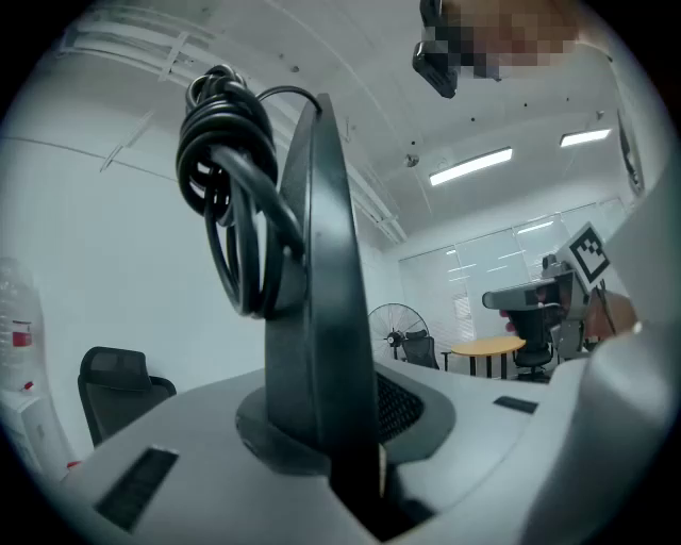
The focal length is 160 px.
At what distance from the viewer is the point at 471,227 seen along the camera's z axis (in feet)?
6.619

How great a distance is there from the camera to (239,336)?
18.12 inches

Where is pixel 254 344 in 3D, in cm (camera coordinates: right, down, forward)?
(-30.2, 25.2, 49.4)

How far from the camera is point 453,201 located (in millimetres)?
2181

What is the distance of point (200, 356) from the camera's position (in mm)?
365

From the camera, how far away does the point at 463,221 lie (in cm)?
210.2

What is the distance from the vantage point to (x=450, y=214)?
222.6 centimetres

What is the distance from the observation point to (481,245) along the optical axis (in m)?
1.927

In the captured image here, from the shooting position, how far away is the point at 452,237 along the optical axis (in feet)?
7.252

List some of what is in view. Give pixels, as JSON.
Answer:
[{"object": "keyboard", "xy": [319, 319]}]
